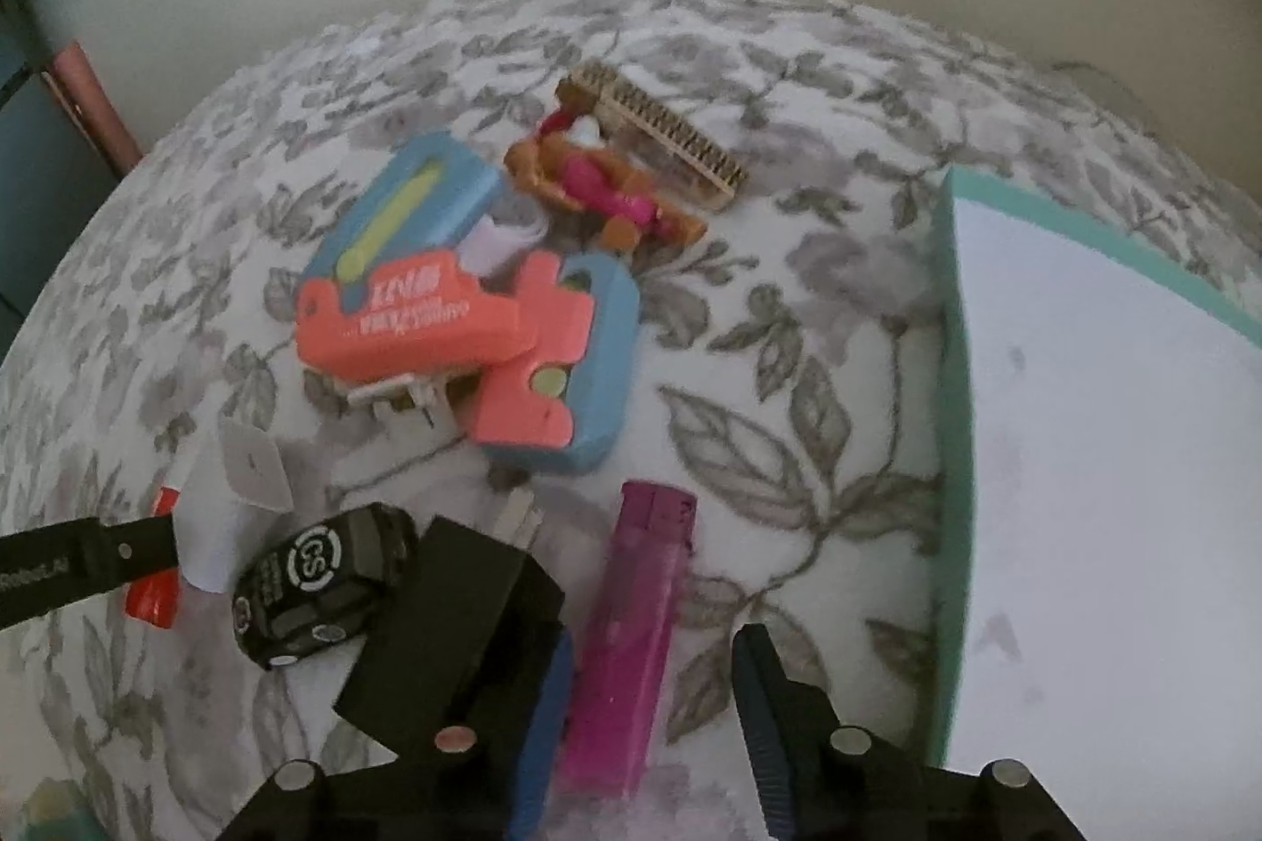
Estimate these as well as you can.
**Determine whether the purple lighter seen at column 633, row 641 is narrower than 1 cm.**
No

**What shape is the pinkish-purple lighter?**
Long and narrow

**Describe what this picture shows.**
A gripper reaches over a floral cloth scattered with small items, including a magenta lighter, a black plug, a black toy car and blue and coral plastic pieces, with a white tray with a green rim on the right.

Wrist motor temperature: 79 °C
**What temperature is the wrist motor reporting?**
The wrist motor is reporting 79 °C.

**Ranking the black charger plug seen at column 450, row 632 and the item seen at column 668, row 133 by distance from the camera, which comes out farther?**
The item seen at column 668, row 133

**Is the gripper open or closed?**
Open

